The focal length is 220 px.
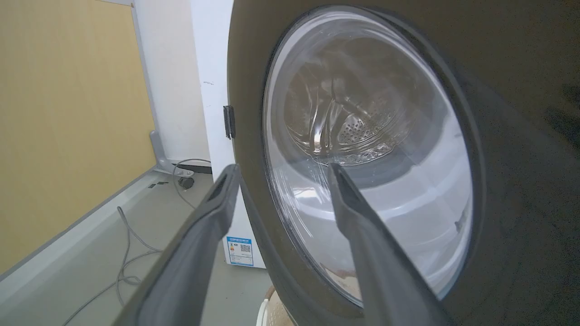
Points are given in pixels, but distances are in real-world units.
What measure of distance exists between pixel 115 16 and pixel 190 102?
0.40 metres

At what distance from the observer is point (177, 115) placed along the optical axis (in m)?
1.04

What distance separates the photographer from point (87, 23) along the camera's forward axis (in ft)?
2.22

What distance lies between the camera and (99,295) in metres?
0.58

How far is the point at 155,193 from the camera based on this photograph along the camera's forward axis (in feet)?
3.33

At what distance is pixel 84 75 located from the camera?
0.69 metres

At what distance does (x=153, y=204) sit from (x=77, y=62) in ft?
1.89

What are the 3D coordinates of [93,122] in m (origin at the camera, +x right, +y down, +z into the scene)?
(-0.670, -0.126, 0.748)

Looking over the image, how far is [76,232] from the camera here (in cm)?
74.0

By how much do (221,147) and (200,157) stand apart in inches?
28.67

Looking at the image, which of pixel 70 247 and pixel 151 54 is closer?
pixel 70 247

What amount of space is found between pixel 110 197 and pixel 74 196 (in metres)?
0.14

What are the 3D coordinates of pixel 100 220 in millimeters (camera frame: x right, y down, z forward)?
(-709, 237, 824)

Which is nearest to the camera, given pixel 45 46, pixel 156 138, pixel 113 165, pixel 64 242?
pixel 45 46

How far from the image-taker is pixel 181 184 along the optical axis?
103.3 cm

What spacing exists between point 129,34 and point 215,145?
75.1 centimetres

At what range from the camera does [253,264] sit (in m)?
0.63

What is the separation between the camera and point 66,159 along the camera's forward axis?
0.68 meters

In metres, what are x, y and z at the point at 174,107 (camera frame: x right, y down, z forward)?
(-0.518, -0.236, 1.019)

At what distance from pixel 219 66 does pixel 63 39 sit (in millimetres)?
616

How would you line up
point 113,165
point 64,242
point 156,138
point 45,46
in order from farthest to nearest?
point 156,138
point 113,165
point 64,242
point 45,46

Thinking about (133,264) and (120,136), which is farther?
(120,136)

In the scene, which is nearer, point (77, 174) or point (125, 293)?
point (125, 293)
